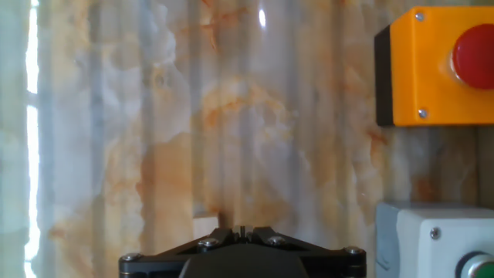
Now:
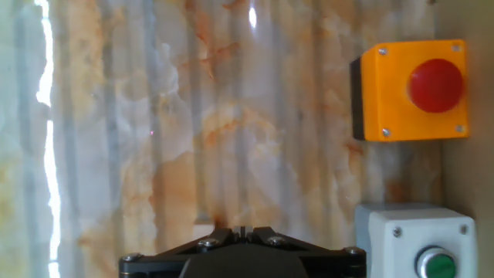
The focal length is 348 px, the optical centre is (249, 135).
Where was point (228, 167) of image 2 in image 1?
[230, 153]
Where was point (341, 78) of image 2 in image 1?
[365, 54]
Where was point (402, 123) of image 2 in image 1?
[442, 102]
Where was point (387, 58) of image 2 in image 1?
[425, 24]
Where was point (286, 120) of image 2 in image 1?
[300, 101]
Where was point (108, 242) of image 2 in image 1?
[85, 236]
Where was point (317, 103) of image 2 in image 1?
[336, 82]
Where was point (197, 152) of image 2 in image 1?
[195, 133]
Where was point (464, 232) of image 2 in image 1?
out of view
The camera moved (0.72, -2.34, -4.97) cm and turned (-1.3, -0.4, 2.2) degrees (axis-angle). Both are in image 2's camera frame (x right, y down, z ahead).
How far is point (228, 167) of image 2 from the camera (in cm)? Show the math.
Same point in image 1: (230, 153)
Lens distortion: small
With the camera's turn undone = (230, 153) rotated by (1.3, 0.4, -2.2) degrees = (233, 146)
Parallax in y = 146 - 167 = -21 px
Pixels from centre = 146 - 135 = 11 px
Depth = (focal length * move down - pixels from centre * move ahead) / parallax = (348 * (-2.34) - 11 * (-4.97)) / (-21) = (-814.32 - (-54.67)) / (-21) = -759.65 / (-21) = 36.2 cm
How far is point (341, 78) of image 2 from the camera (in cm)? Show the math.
Same point in image 1: (365, 54)
Lens distortion: small
With the camera's turn undone = (365, 54) rotated by (1.3, 0.4, -2.2) degrees = (365, 41)
Parallax in y = 41 - 78 = -37 px
Pixels from centre = 41 - 135 = -94 px
Depth = (focal length * move down - pixels from centre * move ahead) / parallax = (348 * (-2.34) - (-94) * (-4.97)) / (-37) = (-814.32 - 467.18) / (-37) = -1281.5 / (-37) = 34.6 cm
